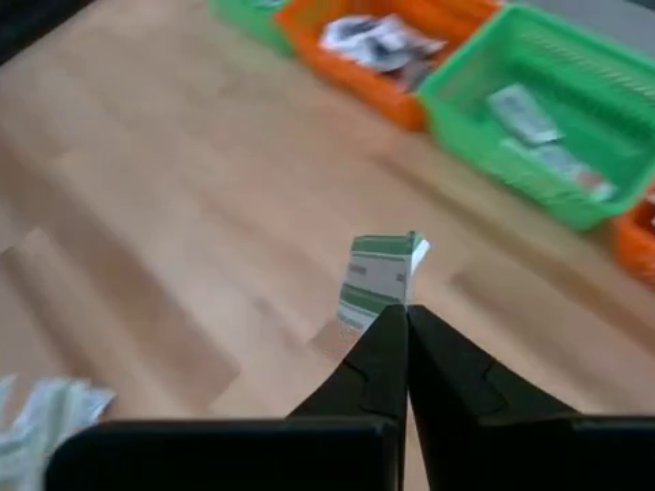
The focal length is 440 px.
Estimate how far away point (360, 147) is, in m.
0.36
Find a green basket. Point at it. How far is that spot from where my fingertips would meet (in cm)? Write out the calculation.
Where the fingertips would meet: at (411, 320), depth: about 10.9 cm
Green basket: at (625, 108), depth: about 30.9 cm
Forward = object depth - fingertip depth = 30.9 - 10.9 = 20.0 cm
Right of the fingertips: about 17.0 cm
Down from the fingertips: about -11.5 cm
Distance = sqrt(forward^2 + right^2 + down^2) = sqrt(20.0^2 + 17.0^2 + (-11.5)^2) = 28.7 cm
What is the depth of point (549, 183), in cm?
26.8
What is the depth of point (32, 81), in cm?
44.8
